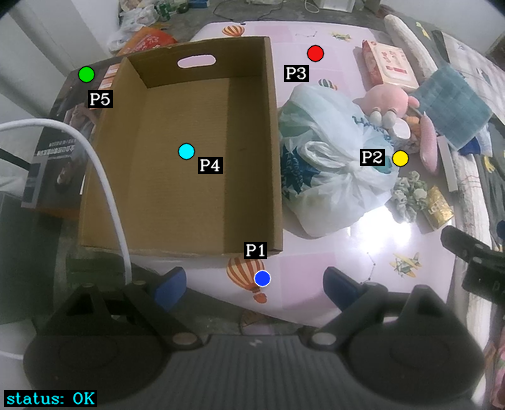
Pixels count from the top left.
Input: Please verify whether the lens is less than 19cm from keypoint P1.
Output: no
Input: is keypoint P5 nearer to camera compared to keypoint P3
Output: no
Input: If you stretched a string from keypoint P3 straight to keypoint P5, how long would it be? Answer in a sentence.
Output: That's roughly 72.6cm.
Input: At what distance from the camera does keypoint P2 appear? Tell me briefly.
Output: 39.7cm or so.
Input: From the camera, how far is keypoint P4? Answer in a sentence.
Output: It's about 40.2cm away.
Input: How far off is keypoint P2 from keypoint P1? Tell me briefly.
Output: Straight line: 34.9cm.
